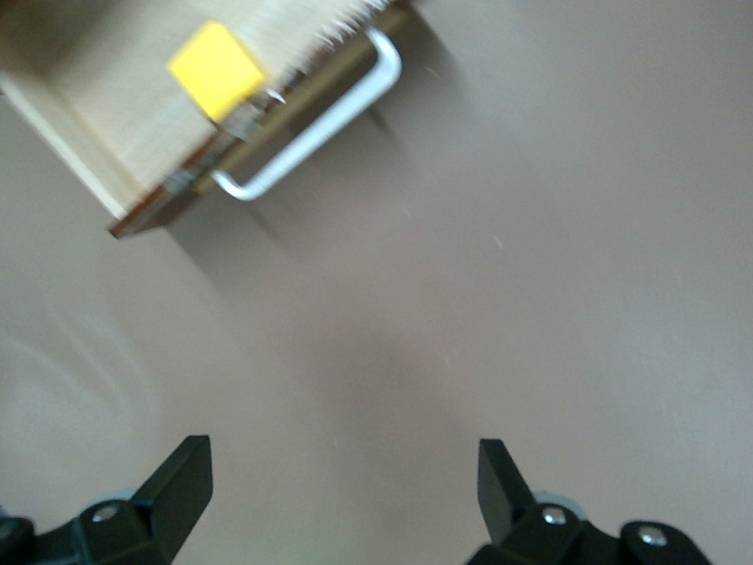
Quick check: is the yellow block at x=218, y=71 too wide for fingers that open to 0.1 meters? No.
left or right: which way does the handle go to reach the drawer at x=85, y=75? Left.
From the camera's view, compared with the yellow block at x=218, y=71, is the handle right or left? Right.
